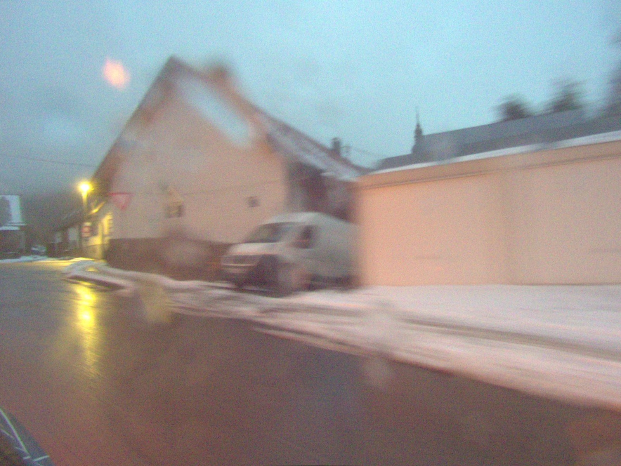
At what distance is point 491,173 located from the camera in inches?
288

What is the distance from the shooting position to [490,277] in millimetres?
7255

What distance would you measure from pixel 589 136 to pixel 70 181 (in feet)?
50.3

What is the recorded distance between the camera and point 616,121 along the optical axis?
6.50 meters

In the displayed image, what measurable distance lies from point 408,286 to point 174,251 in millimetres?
7554

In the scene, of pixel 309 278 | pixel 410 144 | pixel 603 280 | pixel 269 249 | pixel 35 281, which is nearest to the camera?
pixel 603 280

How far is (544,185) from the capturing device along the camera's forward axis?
6914 millimetres

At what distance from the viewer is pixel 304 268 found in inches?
423

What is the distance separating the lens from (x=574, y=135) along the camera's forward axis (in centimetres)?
681

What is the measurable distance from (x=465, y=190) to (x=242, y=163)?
1054 cm

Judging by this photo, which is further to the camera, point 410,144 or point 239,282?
point 239,282

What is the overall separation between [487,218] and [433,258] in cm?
125

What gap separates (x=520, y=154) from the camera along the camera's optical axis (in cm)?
700

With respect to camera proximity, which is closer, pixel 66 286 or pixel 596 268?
pixel 596 268

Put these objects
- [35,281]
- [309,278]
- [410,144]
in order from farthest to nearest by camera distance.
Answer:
1. [35,281]
2. [309,278]
3. [410,144]

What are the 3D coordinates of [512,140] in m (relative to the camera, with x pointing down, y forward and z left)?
(-1.67, 7.15, -3.76)

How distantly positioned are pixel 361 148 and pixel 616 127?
447 centimetres

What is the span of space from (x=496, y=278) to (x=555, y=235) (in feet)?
4.05

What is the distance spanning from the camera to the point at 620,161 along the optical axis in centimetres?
642

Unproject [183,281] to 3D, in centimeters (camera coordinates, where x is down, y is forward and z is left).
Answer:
(139, 1150, 377)

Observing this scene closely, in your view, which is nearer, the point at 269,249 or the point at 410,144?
the point at 410,144

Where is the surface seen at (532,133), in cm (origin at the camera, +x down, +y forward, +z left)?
(-174, 692, -401)

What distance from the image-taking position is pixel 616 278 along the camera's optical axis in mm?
6429
